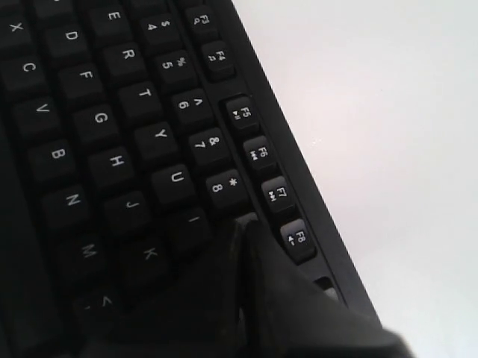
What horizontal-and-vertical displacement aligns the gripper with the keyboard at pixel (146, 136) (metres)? left by 0.038 meters, then up by 0.033 meters
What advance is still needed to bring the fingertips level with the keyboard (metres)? 0.041 meters
